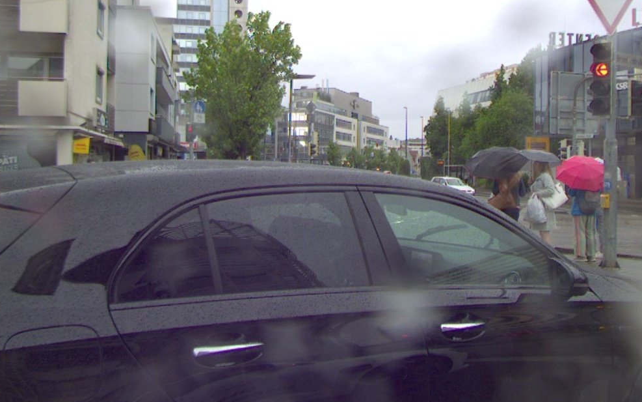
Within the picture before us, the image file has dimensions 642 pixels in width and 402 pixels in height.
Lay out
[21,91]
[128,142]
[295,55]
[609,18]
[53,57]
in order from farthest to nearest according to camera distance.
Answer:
[295,55] > [128,142] > [53,57] > [21,91] > [609,18]

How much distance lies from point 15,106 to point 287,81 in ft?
46.7

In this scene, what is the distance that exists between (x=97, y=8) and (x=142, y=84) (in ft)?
16.9

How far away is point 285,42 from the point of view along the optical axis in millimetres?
30306

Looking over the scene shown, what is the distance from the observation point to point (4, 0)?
22718mm

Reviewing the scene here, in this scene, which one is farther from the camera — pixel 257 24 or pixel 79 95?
pixel 257 24

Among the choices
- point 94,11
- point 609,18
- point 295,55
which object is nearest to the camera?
point 609,18

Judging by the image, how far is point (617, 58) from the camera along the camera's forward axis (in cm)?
1013

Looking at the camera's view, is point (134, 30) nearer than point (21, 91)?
No

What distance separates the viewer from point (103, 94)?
31057 mm

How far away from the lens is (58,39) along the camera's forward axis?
2288 centimetres

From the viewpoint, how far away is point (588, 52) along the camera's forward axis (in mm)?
10048

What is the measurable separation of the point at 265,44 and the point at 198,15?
1125 cm

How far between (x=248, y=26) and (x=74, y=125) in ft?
40.1

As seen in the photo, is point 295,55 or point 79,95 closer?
point 79,95

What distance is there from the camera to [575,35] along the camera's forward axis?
1007cm

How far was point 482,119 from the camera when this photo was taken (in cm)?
6983

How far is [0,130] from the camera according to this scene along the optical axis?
69.9ft

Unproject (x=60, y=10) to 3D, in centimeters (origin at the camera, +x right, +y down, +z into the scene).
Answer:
(-888, -622, 2110)

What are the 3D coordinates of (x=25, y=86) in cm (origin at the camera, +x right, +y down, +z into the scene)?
(-996, -368, 2100)

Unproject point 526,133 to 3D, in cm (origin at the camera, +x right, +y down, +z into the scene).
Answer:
(1952, -628, 6157)

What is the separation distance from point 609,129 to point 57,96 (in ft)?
159

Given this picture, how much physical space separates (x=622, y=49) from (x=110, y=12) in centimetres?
2663
